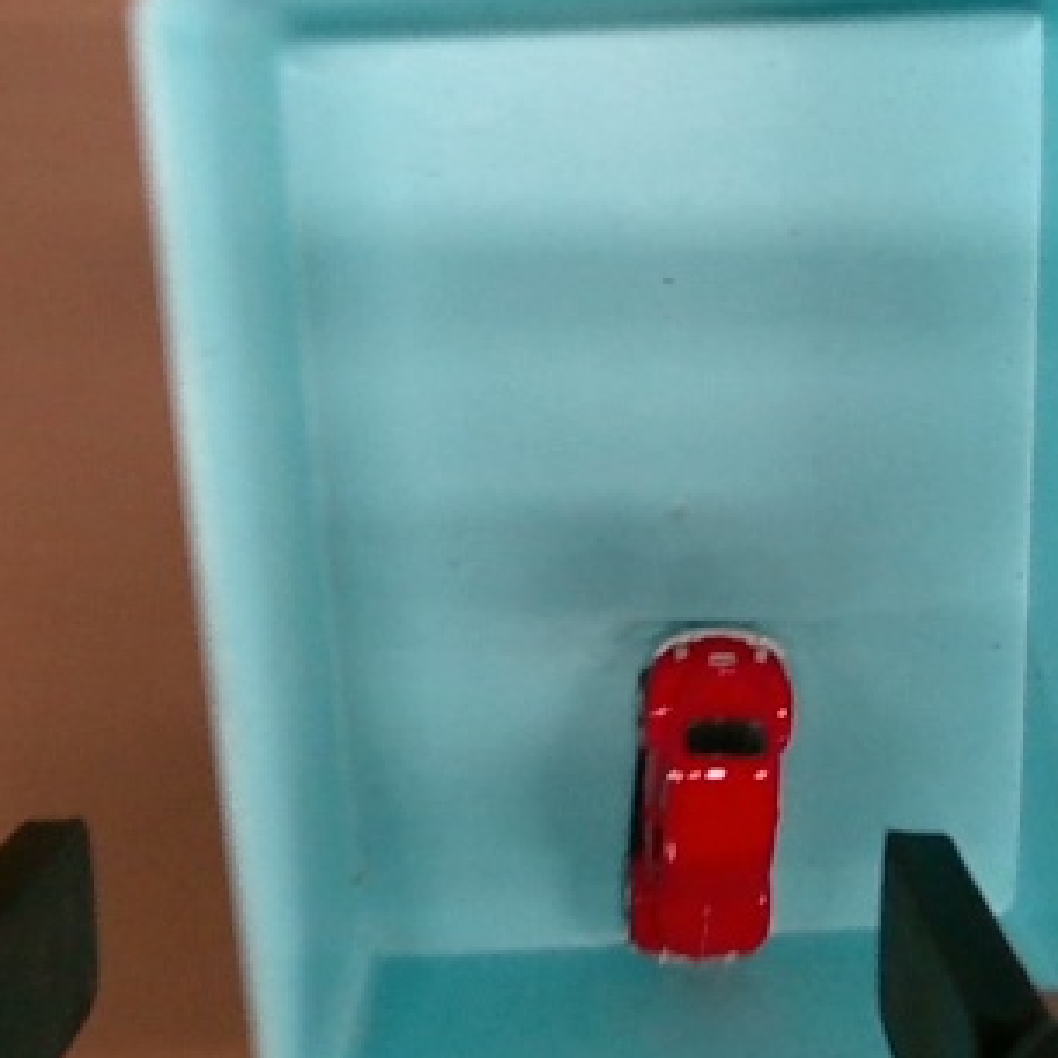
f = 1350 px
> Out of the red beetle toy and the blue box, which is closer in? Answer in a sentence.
Between the red beetle toy and the blue box, the one more in the foreground is the blue box.
